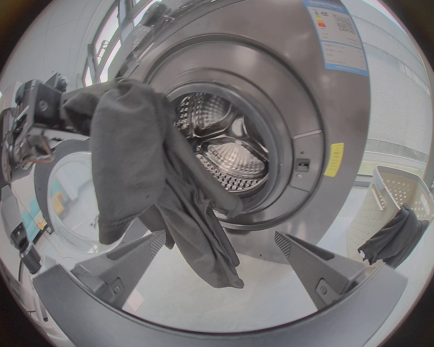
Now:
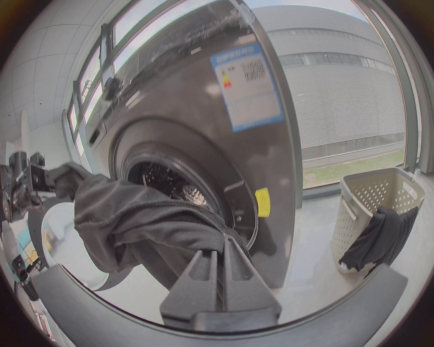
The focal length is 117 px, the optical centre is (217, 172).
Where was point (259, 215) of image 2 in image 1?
[325, 173]
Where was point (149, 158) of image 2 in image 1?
[201, 87]
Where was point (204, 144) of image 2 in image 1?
[286, 75]
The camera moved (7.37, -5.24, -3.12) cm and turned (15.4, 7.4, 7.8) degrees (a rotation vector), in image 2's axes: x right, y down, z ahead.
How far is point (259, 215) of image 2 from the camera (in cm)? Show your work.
Same point in image 1: (325, 173)
Lens distortion: too large to triangulate
Depth by eye ~ 19.0 cm
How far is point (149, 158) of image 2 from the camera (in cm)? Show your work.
Same point in image 1: (201, 87)
Lens distortion: too large to triangulate
Depth by eye ~ 21.6 cm
